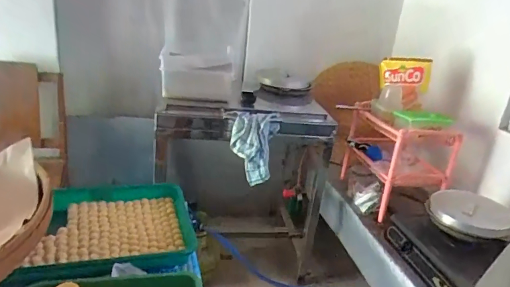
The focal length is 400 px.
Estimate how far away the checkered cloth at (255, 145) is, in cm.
147.7
